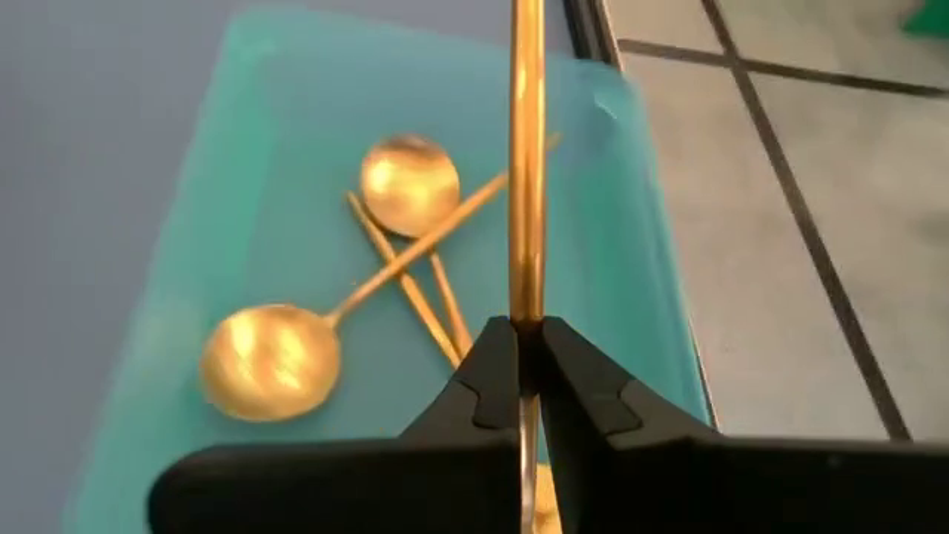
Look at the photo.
(1) If this photo were printed and then turned round through a full circle, which side would the green tray at (331, 80) be on, right or left?
(1) right (2) left
Solution: 2
(2) If someone said the camera shows the gold spoon at (409, 184) on the gripper's left, would you disagree or agree?
(1) disagree (2) agree
Solution: 2
(3) If a spotlight crossed the photo starting at the right edge, would it light the green tray at (331, 80) before or after lighting the centre?
(1) before (2) after
Solution: 2
